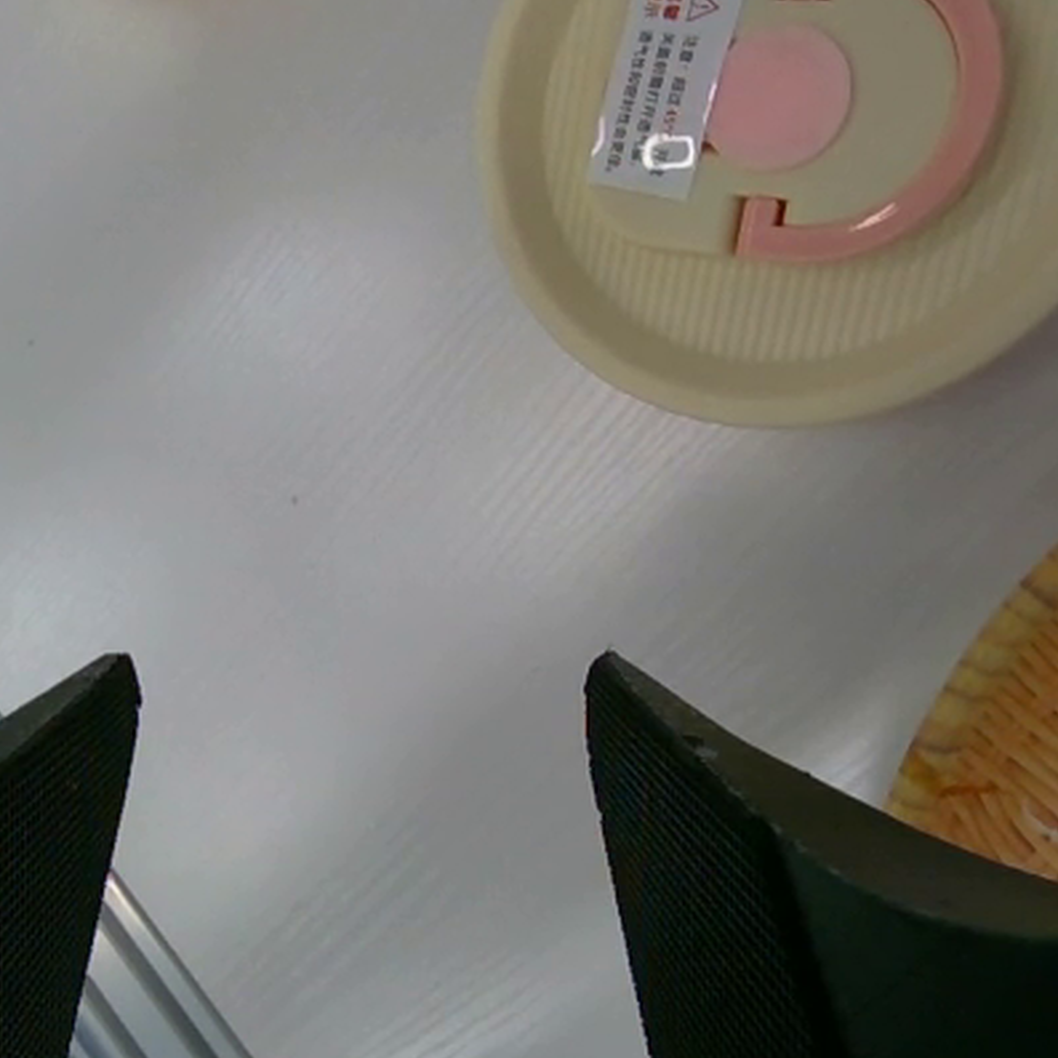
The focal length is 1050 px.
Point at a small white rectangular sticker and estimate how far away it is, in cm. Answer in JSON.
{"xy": [686, 3], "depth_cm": 18.5}
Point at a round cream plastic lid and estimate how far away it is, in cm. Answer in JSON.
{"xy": [720, 337], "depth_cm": 19.4}
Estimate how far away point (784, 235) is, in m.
0.18
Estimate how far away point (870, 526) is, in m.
0.24
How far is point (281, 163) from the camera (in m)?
0.30
